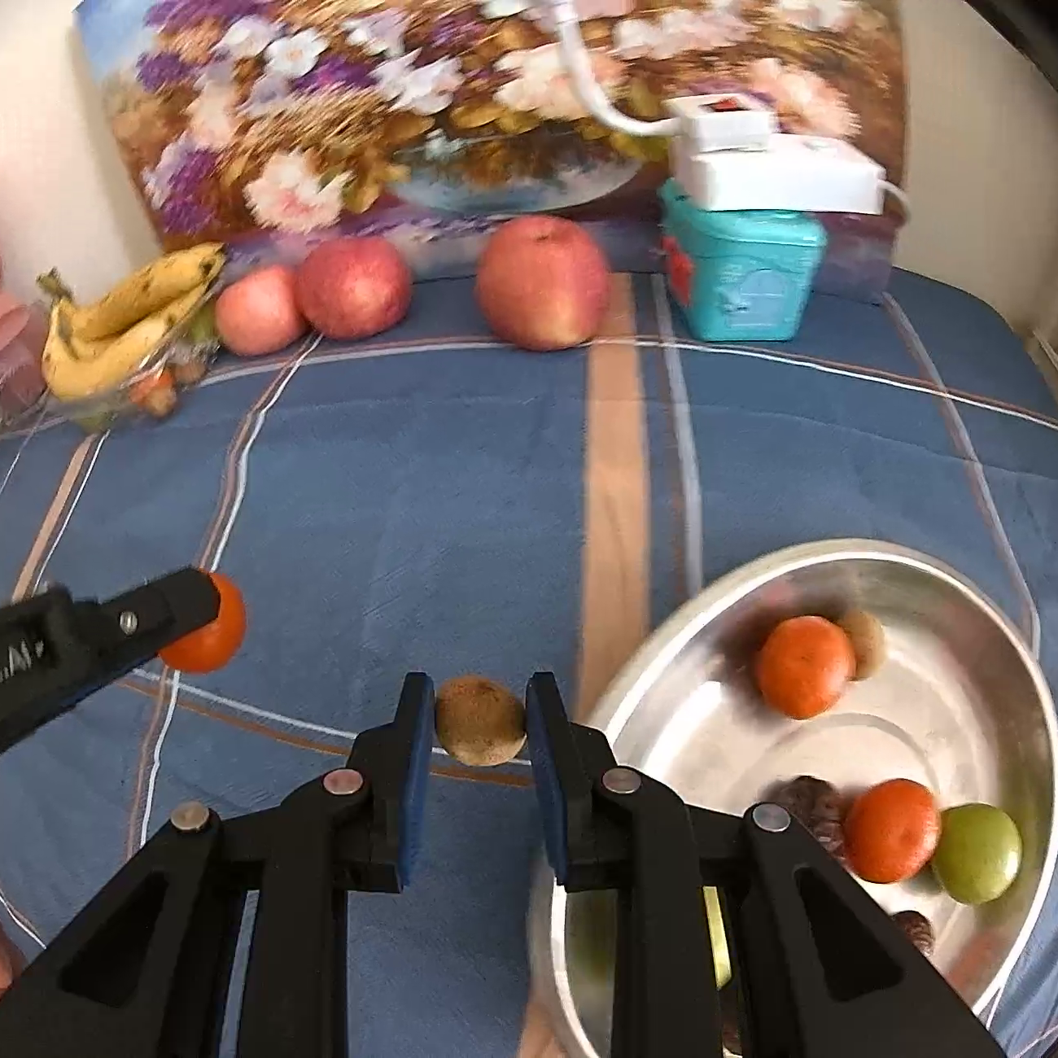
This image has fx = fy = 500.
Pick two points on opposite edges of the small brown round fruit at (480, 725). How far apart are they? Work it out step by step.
Physical size: about 2.4 cm
Edge pixels: (480, 676), (480, 767)
Size in pixels = 767 - 676 = 91 px
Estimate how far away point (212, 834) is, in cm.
6.3
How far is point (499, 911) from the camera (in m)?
0.146
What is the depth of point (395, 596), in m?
0.211
